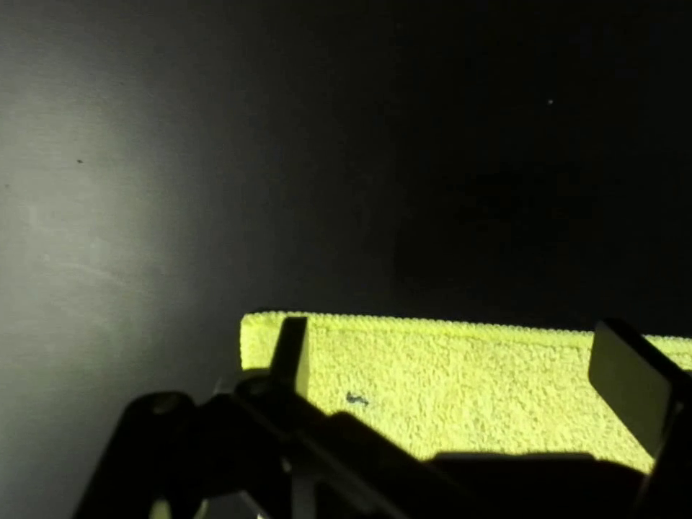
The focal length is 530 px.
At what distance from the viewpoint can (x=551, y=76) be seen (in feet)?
0.568

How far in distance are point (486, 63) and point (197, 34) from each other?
9.8cm

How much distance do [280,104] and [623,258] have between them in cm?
13.4

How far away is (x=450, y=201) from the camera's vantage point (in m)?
0.188

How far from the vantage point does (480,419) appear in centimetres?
21.0

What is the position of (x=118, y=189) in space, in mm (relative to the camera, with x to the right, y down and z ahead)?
(-85, -26, 199)

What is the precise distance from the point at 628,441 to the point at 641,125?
4.77 inches

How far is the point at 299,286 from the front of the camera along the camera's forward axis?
0.204 meters

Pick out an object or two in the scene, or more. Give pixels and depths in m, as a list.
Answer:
- small dark fleck [356,398]: 0.212 m

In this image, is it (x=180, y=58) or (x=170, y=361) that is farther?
(x=170, y=361)

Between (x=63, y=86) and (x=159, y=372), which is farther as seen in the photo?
(x=159, y=372)

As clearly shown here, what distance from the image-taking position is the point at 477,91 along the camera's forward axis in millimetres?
177

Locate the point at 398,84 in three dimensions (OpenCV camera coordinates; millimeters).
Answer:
(18, -59, 179)

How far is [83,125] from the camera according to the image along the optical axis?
19.3 centimetres

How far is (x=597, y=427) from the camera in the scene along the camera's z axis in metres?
0.206

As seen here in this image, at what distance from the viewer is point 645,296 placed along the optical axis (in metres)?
0.192

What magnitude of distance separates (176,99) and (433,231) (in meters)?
0.103
